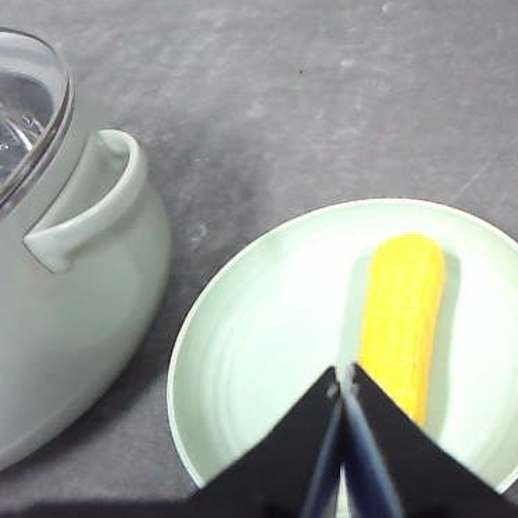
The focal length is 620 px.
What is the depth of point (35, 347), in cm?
28.7
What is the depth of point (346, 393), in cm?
11.5
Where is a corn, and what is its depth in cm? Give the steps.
Position in the image: (400, 322)
Edge pixels: (361, 321), (435, 331)
Apparent size = sqrt((435 - 361)^2 + (331 - 321)^2) = 75 px
Physical size: about 3.8 cm
Distance = focal length * physical size / apparent size = 620 * 3.8 / 75 = 31.4 cm
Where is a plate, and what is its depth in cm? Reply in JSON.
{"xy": [250, 345], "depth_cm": 35.2}
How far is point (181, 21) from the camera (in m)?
0.634
